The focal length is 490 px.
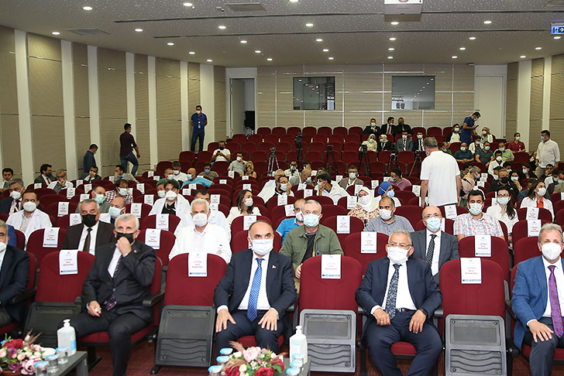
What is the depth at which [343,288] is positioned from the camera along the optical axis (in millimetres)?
4036

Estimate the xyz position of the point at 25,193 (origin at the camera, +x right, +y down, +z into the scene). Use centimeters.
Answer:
(-342, 8, 693)

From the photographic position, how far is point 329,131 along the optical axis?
60.0 ft

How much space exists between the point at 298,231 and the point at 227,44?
10845 millimetres

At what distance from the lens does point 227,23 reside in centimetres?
1166

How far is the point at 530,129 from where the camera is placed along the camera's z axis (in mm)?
17295

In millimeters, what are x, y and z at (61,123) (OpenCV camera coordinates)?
(-5934, -1747, 13949)

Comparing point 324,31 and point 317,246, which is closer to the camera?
point 317,246

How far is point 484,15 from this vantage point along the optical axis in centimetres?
1039

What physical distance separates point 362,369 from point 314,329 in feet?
1.69

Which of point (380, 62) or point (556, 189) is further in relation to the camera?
point (380, 62)

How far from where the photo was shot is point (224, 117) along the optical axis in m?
20.8

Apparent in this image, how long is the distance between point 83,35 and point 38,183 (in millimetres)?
4322

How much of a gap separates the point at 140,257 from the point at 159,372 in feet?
3.17

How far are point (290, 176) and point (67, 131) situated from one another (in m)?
7.55

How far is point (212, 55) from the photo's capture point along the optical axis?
55.2 feet

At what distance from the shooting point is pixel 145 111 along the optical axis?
1695 centimetres

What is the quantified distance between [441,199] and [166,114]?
1300 centimetres

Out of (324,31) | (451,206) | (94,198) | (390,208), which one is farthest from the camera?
(324,31)

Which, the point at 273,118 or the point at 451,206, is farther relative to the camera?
the point at 273,118

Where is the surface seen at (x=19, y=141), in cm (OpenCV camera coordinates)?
(-637, -114, 1266)

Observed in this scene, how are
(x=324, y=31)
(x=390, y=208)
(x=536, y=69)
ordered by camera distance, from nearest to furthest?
(x=390, y=208) → (x=324, y=31) → (x=536, y=69)

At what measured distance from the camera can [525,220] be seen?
570 centimetres
